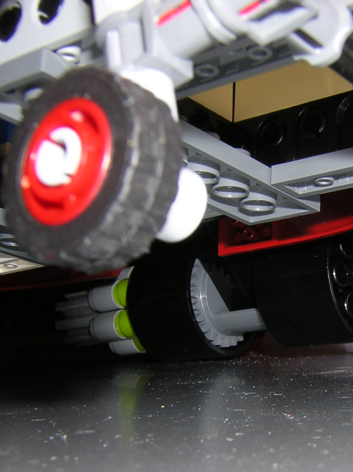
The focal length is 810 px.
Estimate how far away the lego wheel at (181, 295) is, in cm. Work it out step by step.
Edge pixels: (154, 247), (230, 357)
Real span ~ 3.5 cm
Apparent span = sqrt((230 - 154)**2 + (357 - 247)**2) = 134 px
Distance from the camera = focal length * real span / apparent span = 810 * 3.5 / 134 = 21.2 cm
